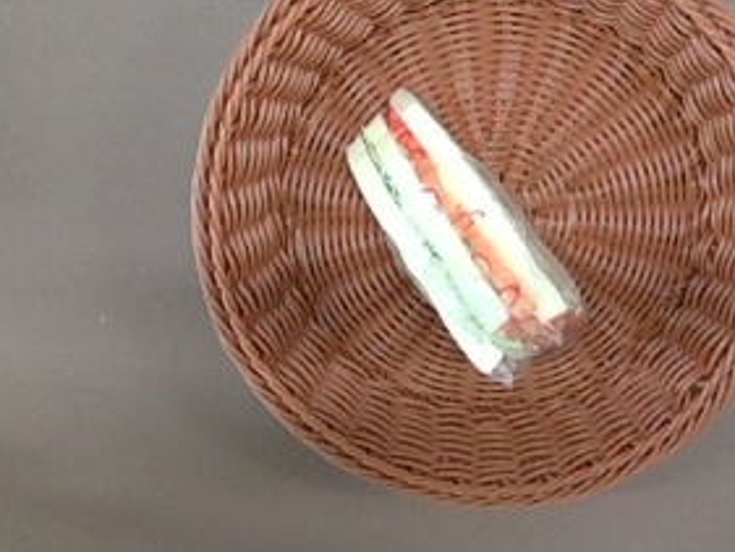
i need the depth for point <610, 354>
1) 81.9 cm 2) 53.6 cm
2)
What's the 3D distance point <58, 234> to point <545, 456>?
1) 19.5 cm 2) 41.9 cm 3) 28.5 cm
3)
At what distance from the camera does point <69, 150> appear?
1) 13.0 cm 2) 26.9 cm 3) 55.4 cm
3)
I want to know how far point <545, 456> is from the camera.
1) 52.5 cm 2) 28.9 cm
1)
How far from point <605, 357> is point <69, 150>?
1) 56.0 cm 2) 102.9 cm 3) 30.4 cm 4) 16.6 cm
3)
